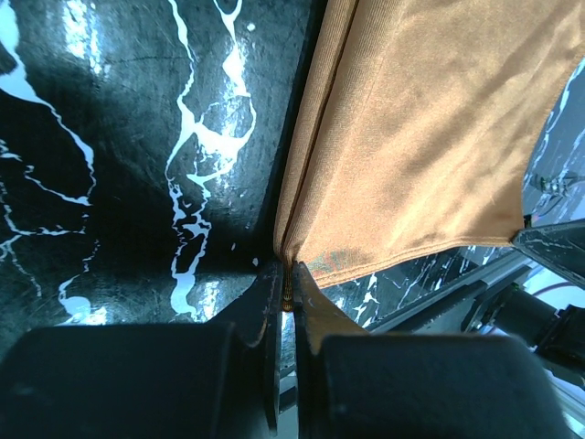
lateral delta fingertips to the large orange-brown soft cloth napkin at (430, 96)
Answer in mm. right: 63
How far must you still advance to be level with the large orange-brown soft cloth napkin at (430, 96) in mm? 65
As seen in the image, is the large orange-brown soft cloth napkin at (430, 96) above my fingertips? yes
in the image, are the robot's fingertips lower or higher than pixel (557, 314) higher
